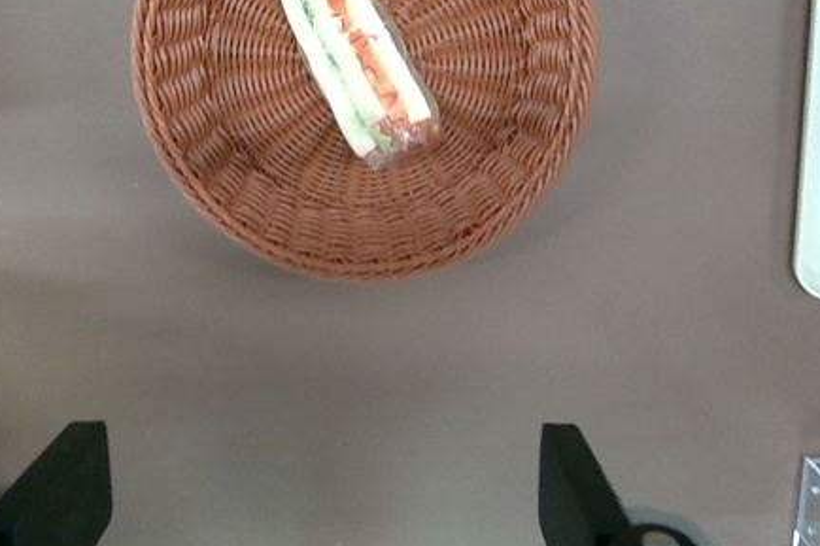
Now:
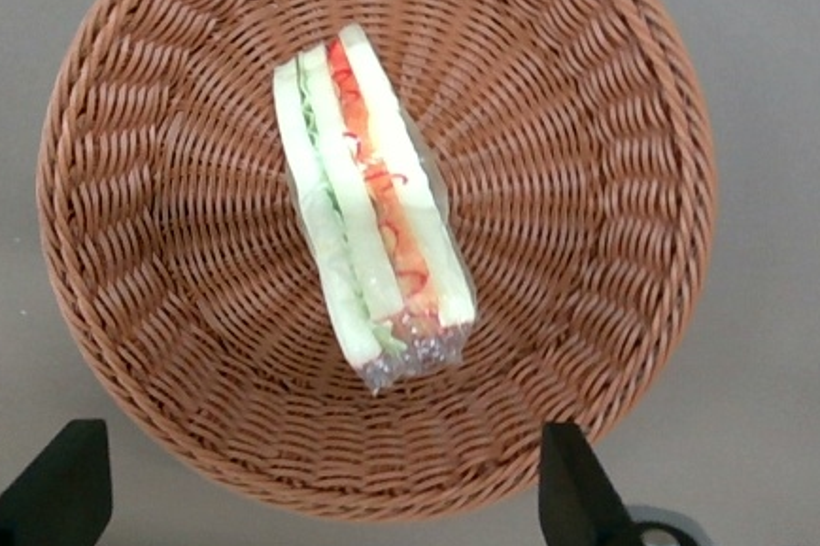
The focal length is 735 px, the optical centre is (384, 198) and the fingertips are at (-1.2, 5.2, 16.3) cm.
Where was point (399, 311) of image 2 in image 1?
[382, 117]
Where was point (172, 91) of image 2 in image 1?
[209, 8]
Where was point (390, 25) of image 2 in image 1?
out of view
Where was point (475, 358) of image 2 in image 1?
[453, 161]
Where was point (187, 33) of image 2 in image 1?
out of view
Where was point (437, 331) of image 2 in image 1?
[408, 127]
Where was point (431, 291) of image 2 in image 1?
[401, 102]
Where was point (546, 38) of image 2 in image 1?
out of view
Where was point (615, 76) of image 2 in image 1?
out of view
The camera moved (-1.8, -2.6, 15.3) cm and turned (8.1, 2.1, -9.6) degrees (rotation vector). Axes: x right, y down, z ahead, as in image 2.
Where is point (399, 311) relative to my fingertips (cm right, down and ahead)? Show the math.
Same point in image 1: (382, 117)
Lens distortion: small
With the camera's turn undone = (382, 117) rotated by (-8.1, -2.1, 9.6) degrees = (360, 219)
Disparity in y = 219 − 311 = -92 px
Pixels from centre = 219 − 198 = 21 px
Depth = (focal length × move down − pixels from centre × move ahead) / disparity = (735 × (-2.6) − 21 × 15.3) / (-92) = (-1911 − 321.3) / (-92) = -2232.3 / (-92) = 24.3 cm
Right of the camera = (x − centre x) × depth / focal length = (399 − 384) × 24.3 / 735 = 0.5 cm
Down from the camera = (y − centre y) × depth / focal length = (311 − 198) × 24.3 / 735 = 3.7 cm
From the fingertips = (right, down, depth) − fingertips = (0.5, 3.7, 24.3) − (-1.2, 5.2, 16.3) = (1.7, -1.5, 8.0) cm
Between the fingers? no
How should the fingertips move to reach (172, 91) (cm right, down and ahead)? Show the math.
Same point in image 1: (209, 8)
Lens distortion: small
With the camera's turn undone = (209, 8) rotated by (-8.1, -2.1, 9.6) degrees = (211, 86)
Disparity in x = 211 − 172 = 39 px
Pixels from centre = 211 − 384 = -173 px
Depth = (focal length × move right − pixels from centre × move ahead) / disparity = (735 × (-1.8) − (-173) × 15.3) / 39 = (-1323 − (-2646.9)) / 39 = 1323.9 / 39 = 33.9 cm
Right of the camera = (x − centre x) × depth / focal length = (172 − 384) × 33.9 / 735 = -9.8 cm
Down from the camera = (y − centre y) × depth / focal length = (91 − 198) × 33.9 / 735 = -4.9 cm
From the fingertips = (right, down, depth) − fingertips = (-9.8, -4.9, 33.9) − (-1.2, 5.2, 16.3) = (-8.6, -10.1, 17.6) cm
Between the fingers? no
